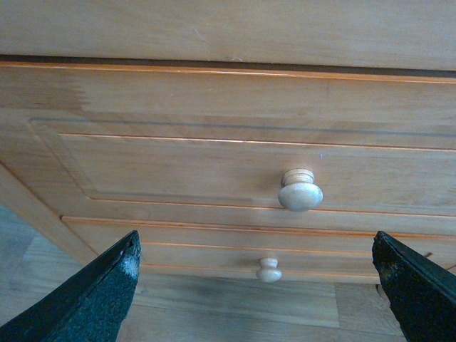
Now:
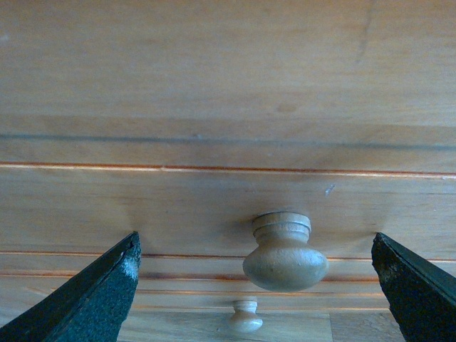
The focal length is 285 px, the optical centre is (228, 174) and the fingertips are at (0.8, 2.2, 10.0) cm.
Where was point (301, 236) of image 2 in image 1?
[309, 180]
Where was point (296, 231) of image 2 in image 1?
[306, 178]
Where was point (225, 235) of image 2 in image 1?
[268, 184]
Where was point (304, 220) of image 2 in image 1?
[310, 173]
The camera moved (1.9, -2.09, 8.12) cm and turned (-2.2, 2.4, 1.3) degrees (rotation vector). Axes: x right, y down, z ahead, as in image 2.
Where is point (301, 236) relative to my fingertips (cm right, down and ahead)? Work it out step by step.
Same point in image 1: (309, 180)
Lens distortion: small
Corrected for the turn = (309, 180) rotated by (2.2, -2.4, -1.3) degrees = (296, 167)
Disparity in y = 167 − 236 = -69 px
Pixels from centre = 167 − 174 = -7 px
Depth = (focal length × move down − pixels from centre × move ahead) / disparity = (285 × (-2.09) − (-7) × 8.12) / (-69) = (-595.65 − (-56.84)) / (-69) = -538.81 / (-69) = 7.8 cm
Right of the camera = (x − centre x) × depth / focal length = (301 − 228) × 7.8 / 285 = 2.0 cm
Down from the camera = (y − centre y) × depth / focal length = (236 − 174) × 7.8 / 285 = 1.7 cm
From the fingertips = (right, down, depth) − fingertips = (2.0, 1.7, 7.8) − (0.8, 2.2, 10.0) = (1.2, -0.5, -2.2) cm
Between the fingers? maybe
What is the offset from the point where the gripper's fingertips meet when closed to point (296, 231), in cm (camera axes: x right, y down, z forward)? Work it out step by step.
Same point in image 1: (306, 178)
Lens distortion: small
Corrected for the turn = (306, 178) rotated by (2.2, -2.4, -1.3) degrees = (293, 165)
Disparity in y = 165 − 231 = -66 px
Pixels from centre = 165 − 174 = -9 px
Depth = (focal length × move down − pixels from centre × move ahead) / disparity = (285 × (-2.09) − (-9) × 8.12) / (-66) = (-595.65 − (-73.08)) / (-66) = -522.57 / (-66) = 7.9 cm
Right of the camera = (x − centre x) × depth / focal length = (296 − 228) × 7.9 / 285 = 1.9 cm
Down from the camera = (y − centre y) × depth / focal length = (231 − 174) × 7.9 / 285 = 1.6 cm
From the fingertips = (right, down, depth) − fingertips = (1.9, 1.6, 7.9) − (0.8, 2.2, 10.0) = (1.1, -0.6, -2.1) cm
Between the fingers? maybe
